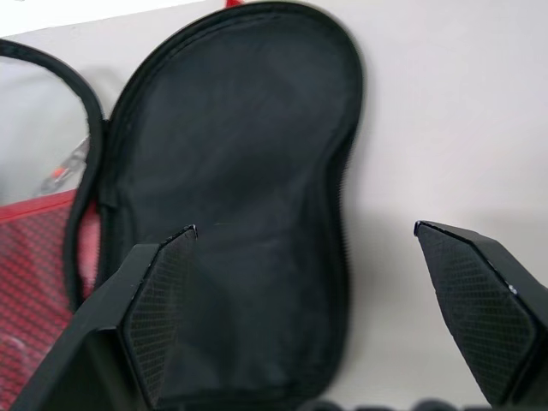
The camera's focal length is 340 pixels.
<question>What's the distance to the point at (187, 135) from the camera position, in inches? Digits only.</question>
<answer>8.7</answer>
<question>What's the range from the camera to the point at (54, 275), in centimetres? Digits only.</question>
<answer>20.1</answer>
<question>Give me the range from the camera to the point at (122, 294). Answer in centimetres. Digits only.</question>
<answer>6.4</answer>
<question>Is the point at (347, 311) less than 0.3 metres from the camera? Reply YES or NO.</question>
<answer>YES.</answer>
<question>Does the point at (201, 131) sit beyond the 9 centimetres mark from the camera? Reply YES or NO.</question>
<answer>YES.</answer>
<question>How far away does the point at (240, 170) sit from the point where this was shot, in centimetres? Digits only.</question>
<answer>19.9</answer>
